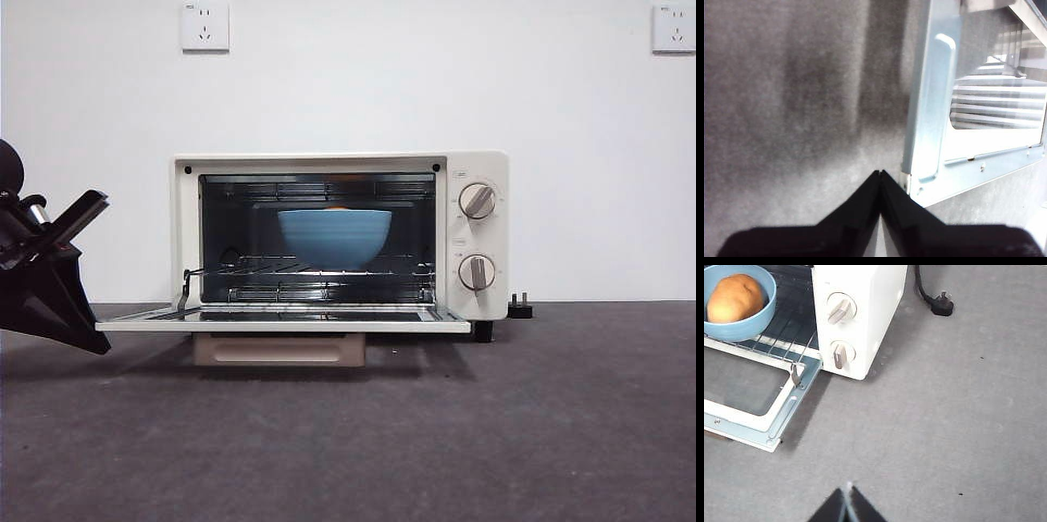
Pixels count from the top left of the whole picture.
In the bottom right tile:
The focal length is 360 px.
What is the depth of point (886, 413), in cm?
52.9
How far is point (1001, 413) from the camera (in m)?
0.53
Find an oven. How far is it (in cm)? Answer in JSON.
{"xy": [858, 283], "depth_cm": 39.2}
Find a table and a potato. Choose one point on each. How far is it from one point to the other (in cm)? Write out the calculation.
Table: pixel (987, 436), depth ≈ 50.8 cm
Potato: pixel (734, 299), depth ≈ 44.3 cm
Gap in the image plane ≈ 37.4 cm
Depth gap = 50.8 - 44.3 = 6.5 cm
Total distance = √(gap in the image plane² + depth gap²) = √(37.4² + 6.5²) = 38.0 cm
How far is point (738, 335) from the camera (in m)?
0.45
